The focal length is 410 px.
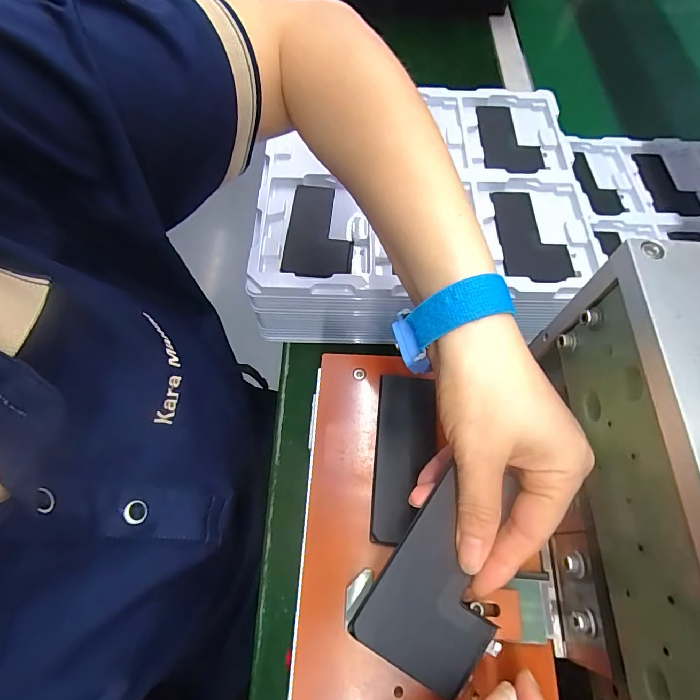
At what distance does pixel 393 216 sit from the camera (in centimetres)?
21.5

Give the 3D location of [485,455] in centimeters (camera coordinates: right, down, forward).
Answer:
(6.0, 4.7, 18.2)

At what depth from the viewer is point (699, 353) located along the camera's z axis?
15.6 cm

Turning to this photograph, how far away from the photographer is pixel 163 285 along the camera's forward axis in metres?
0.280

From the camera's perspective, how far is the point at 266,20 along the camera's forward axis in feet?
0.795

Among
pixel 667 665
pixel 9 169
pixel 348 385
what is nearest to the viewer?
pixel 667 665

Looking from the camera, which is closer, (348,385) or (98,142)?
(98,142)

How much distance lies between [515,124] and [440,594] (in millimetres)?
493

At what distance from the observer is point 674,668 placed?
0.148m

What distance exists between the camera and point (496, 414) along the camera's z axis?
17.5cm

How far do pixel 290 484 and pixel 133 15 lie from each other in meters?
0.330

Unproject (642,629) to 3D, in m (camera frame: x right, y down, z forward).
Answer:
(0.116, 0.111, 0.164)

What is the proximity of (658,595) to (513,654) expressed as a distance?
0.310 ft

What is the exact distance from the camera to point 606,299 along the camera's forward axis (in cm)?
20.1

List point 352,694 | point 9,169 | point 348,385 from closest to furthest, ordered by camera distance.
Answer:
point 9,169, point 352,694, point 348,385

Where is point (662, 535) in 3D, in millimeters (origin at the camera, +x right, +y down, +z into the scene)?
(121, 72, 160)

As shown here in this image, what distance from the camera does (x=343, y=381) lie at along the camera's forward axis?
296 mm

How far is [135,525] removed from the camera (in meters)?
0.213

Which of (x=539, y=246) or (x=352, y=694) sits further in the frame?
(x=539, y=246)

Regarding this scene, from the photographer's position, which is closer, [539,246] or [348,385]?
[348,385]

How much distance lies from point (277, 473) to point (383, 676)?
7.31 inches

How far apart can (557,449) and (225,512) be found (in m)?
0.196

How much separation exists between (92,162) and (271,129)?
11.6 centimetres
